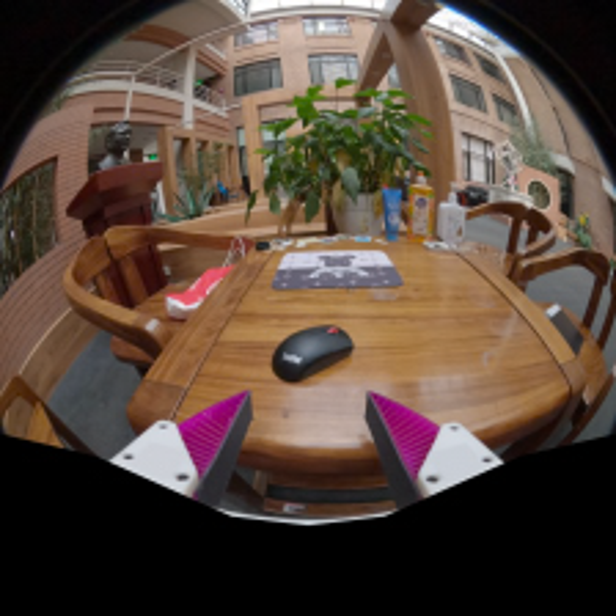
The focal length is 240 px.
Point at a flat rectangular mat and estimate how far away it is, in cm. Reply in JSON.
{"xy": [334, 270], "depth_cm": 49.8}
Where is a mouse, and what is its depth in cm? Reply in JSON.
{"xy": [312, 350], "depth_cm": 25.9}
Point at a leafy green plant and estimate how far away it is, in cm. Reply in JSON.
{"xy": [336, 144], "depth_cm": 91.0}
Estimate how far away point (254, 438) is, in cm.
19.2
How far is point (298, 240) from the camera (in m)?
0.731
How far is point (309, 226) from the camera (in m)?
1.788
